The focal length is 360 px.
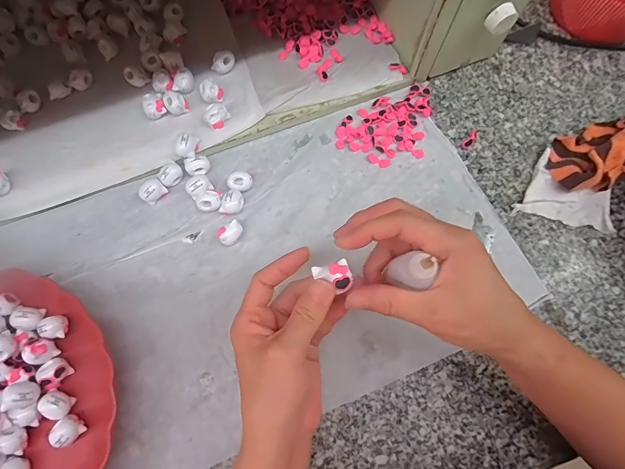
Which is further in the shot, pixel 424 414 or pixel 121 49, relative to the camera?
pixel 121 49

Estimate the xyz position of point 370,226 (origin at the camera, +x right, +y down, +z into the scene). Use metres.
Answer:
(0.035, -0.005, 0.227)

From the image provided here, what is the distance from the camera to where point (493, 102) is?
425 mm

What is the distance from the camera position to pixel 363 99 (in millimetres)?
411

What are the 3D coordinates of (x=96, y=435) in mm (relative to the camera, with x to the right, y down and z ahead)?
(-193, 179, 298)

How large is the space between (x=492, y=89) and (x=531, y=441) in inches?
14.29

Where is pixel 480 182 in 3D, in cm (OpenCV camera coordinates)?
(17.5, -5.4, 39.3)

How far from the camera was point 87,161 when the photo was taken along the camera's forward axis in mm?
372

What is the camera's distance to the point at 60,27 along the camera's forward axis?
40.5 cm

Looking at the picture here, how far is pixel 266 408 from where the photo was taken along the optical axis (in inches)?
8.44

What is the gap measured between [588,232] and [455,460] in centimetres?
25.7

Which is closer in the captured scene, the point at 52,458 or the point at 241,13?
the point at 52,458

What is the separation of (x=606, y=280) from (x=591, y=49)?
0.275 m

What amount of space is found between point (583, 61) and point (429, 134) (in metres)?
0.209

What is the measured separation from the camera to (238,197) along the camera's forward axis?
0.363 meters

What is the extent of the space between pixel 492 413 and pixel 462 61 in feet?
1.212

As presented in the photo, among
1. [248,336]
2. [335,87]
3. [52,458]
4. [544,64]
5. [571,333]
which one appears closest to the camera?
[248,336]

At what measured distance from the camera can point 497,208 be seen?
38.5 cm

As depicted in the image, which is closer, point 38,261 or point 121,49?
point 38,261

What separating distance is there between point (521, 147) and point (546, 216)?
0.267 ft

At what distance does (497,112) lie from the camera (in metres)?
0.421

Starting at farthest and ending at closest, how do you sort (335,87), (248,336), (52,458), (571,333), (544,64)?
(544,64)
(335,87)
(571,333)
(52,458)
(248,336)

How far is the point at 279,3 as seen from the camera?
41.9 cm
